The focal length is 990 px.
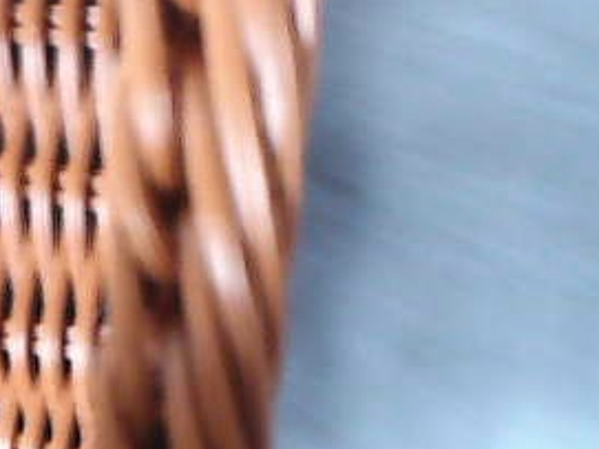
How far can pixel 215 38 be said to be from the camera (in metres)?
0.07

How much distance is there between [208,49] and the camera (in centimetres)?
7.2

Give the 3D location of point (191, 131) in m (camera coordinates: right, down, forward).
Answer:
(-0.008, -0.007, 0.074)

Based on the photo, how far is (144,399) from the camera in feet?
0.25

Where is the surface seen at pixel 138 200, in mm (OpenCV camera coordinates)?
(-12, -2, 75)

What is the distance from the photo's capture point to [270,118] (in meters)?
0.07

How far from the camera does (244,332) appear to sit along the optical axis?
74mm

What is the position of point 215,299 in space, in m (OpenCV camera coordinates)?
(-0.006, 0.006, 0.074)

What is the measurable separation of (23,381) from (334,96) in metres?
0.06

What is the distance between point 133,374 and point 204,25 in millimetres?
27

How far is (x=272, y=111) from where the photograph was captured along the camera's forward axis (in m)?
0.07

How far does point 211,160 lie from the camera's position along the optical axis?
0.07 meters

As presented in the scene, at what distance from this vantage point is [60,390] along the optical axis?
0.477ft

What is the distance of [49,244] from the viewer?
0.14 metres
